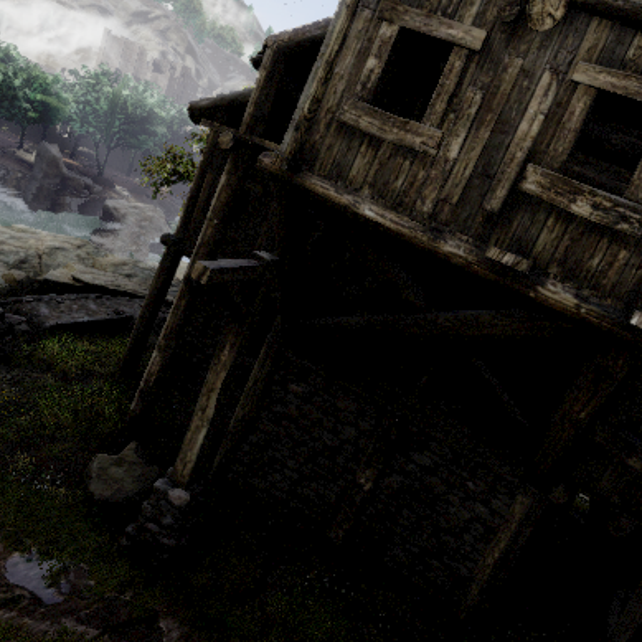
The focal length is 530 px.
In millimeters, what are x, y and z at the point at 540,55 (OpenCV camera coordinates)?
(2382, -2857, 5614)

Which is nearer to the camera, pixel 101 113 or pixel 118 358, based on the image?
pixel 118 358

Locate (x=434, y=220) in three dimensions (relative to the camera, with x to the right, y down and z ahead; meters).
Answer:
(1.35, -1.17, 6.12)

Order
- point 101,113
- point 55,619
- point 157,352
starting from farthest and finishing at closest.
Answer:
1. point 101,113
2. point 157,352
3. point 55,619

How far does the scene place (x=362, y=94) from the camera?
6390 millimetres

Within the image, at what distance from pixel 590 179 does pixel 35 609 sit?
1440cm

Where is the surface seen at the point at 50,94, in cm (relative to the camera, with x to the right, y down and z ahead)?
(-2661, -2239, 5563)

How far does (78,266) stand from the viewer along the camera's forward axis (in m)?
24.2

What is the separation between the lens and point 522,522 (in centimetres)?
785

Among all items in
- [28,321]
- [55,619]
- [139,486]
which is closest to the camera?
[55,619]

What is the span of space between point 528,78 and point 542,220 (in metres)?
1.54

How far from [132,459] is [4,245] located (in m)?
19.7

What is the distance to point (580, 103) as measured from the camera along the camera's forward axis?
543 cm

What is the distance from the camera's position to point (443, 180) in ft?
19.8

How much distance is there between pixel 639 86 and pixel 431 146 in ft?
7.07

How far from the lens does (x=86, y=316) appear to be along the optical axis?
63.8 ft

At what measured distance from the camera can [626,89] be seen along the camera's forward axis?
5201 mm

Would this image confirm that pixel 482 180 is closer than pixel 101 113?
Yes

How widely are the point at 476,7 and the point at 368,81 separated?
4.61 ft

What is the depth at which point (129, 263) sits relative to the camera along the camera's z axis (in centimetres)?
2709

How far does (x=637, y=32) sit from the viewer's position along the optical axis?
5246 mm

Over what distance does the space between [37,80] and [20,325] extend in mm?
48427
